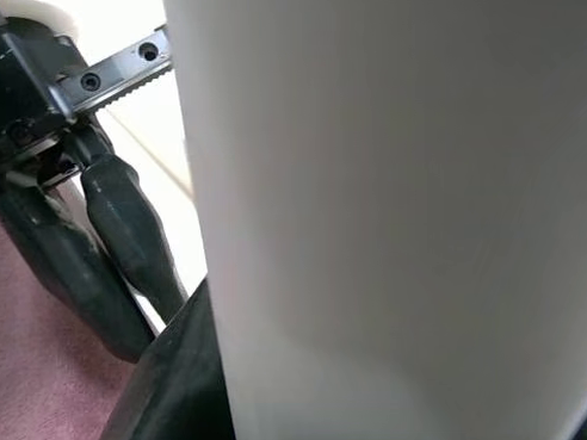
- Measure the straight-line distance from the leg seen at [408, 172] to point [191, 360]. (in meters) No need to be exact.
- 0.04 m
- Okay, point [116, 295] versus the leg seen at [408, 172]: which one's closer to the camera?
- the leg seen at [408, 172]
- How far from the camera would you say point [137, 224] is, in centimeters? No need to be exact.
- 15 cm
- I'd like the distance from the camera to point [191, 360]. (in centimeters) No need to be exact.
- 6 cm
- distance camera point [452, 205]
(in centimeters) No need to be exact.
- 4 cm
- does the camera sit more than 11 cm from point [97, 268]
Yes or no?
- yes
